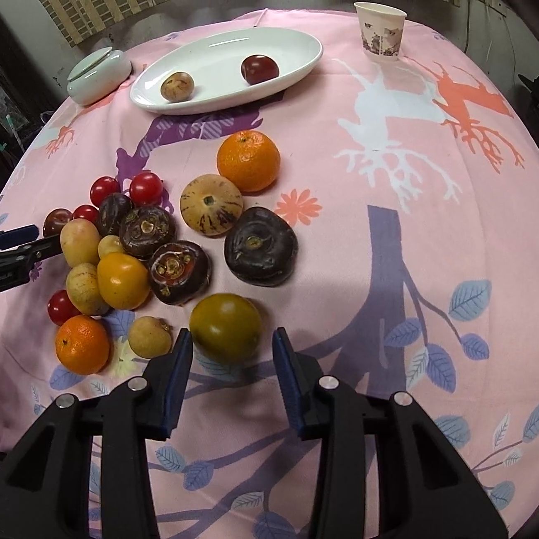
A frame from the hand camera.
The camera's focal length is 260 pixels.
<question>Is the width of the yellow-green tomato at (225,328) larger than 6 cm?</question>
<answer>no</answer>
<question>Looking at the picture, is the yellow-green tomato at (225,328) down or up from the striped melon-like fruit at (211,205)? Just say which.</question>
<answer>down</answer>
